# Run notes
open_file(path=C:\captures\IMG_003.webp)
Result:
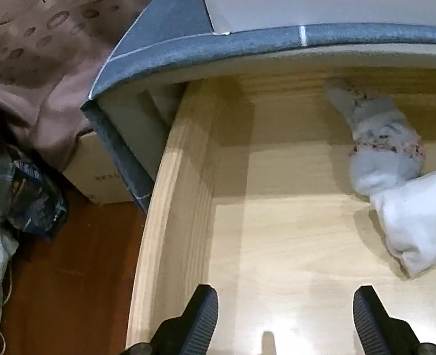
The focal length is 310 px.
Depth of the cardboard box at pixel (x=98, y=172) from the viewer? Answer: approx. 63.2 cm
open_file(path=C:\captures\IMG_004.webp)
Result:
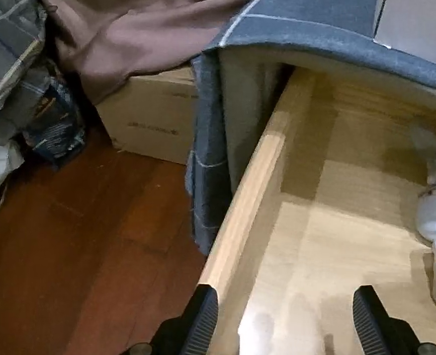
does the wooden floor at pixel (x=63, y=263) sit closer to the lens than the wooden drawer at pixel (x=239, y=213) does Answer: no
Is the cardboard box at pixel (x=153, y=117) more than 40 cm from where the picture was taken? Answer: yes
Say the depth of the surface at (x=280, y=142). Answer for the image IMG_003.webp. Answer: approx. 28.7 cm
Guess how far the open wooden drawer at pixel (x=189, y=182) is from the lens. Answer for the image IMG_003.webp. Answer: approx. 22.6 cm
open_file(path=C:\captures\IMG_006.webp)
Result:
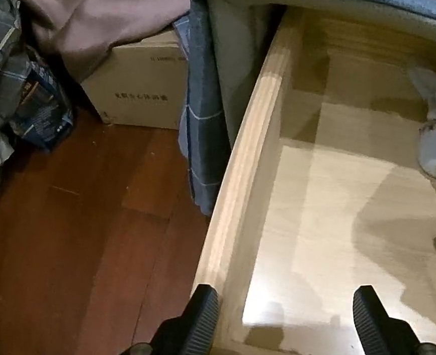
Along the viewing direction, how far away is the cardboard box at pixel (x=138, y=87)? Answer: approx. 56.2 cm
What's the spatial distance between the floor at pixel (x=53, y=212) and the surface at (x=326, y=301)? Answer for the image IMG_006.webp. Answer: approx. 63.5 cm
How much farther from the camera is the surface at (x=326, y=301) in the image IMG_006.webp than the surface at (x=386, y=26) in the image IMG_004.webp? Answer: 5.5 cm
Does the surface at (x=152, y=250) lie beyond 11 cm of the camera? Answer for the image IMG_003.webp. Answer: yes
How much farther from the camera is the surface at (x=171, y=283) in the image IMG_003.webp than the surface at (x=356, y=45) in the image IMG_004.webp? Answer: 4.8 cm
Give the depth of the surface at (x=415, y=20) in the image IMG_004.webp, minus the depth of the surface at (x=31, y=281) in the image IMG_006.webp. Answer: -44.5 cm
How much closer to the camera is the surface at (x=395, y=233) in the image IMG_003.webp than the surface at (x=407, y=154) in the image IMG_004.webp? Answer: 8.3 cm
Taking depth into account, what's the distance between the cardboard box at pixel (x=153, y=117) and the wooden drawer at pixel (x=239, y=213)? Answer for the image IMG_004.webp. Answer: approx. 45.7 cm
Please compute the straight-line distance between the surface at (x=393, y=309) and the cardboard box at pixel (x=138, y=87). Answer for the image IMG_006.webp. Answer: approx. 54.3 cm
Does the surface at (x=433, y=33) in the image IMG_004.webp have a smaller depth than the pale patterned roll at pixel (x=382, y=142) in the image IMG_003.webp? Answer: yes
